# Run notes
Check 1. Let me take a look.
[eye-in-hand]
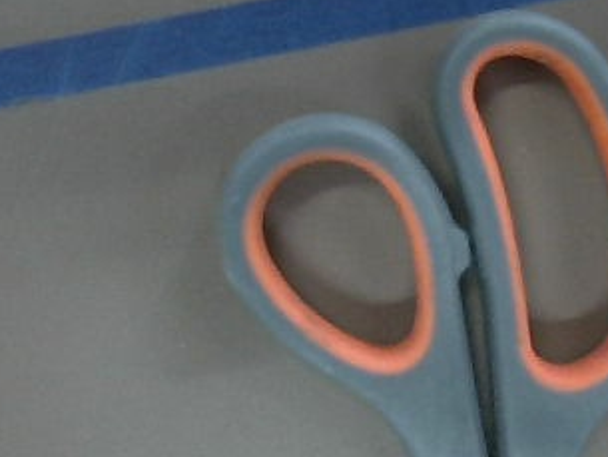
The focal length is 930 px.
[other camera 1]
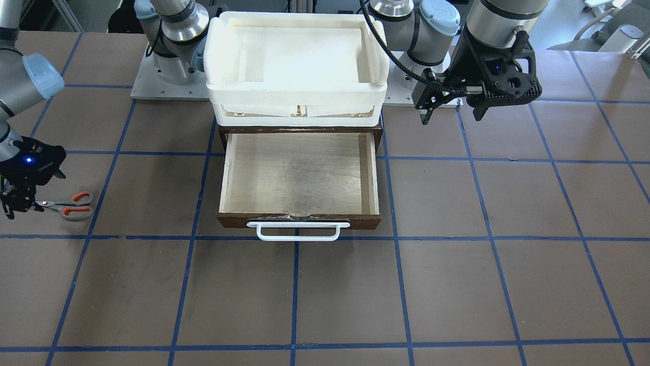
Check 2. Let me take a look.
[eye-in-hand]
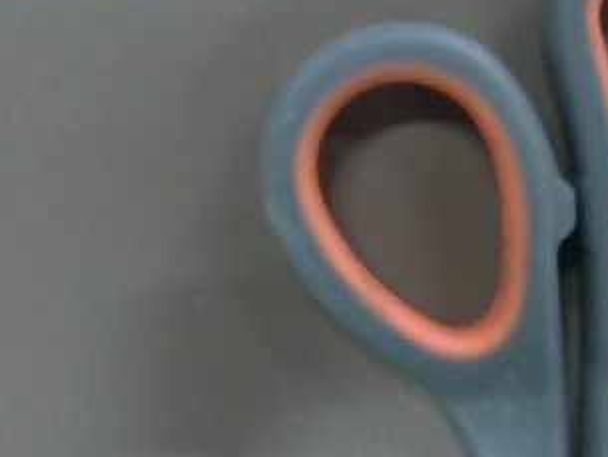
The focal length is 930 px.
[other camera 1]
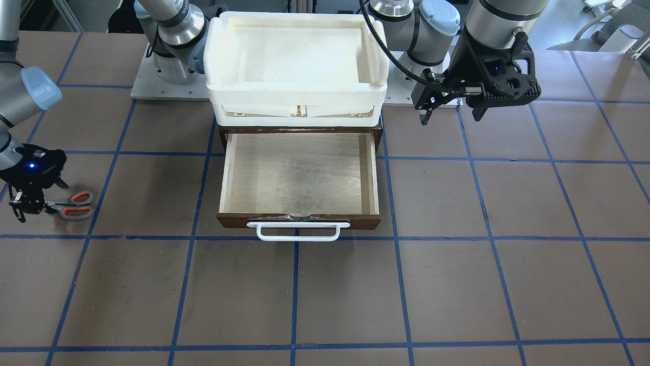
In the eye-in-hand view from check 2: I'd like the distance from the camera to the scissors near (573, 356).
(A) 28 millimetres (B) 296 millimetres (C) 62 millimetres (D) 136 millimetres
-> D
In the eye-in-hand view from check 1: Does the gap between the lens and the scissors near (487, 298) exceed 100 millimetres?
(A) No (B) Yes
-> B
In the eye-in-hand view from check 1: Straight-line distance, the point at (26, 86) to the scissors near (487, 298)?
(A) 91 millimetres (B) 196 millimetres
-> A
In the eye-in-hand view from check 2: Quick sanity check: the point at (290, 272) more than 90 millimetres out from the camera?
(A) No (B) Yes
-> B
